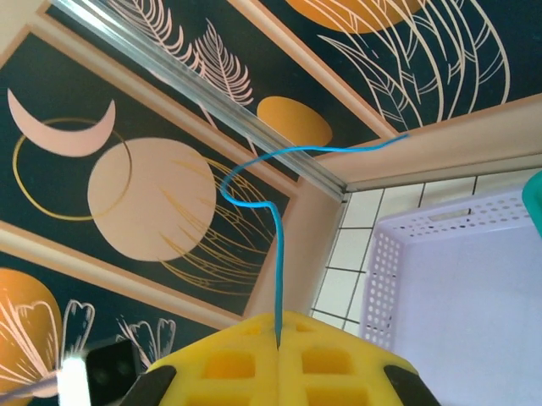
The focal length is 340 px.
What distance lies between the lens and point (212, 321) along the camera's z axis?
0.718 m

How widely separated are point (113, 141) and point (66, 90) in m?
0.117

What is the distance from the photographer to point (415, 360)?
1.678ft

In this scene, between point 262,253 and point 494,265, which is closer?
point 494,265

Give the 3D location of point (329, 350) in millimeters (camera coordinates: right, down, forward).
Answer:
(13, 31, 71)

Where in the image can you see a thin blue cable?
(279,255)

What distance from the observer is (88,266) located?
1.974 feet

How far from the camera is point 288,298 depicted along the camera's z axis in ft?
2.639

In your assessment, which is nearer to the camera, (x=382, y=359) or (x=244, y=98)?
(x=382, y=359)

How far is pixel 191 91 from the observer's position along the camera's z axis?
70.8 cm

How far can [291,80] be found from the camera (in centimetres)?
60.4

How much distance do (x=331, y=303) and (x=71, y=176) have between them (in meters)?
0.564

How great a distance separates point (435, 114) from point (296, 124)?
0.934ft

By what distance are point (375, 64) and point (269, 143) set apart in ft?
1.135

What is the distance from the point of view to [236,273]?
756mm

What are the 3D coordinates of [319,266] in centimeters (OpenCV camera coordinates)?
(11.7, 14.2, 79.9)

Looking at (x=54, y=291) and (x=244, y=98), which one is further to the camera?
(x=244, y=98)

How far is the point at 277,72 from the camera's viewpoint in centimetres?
60.0
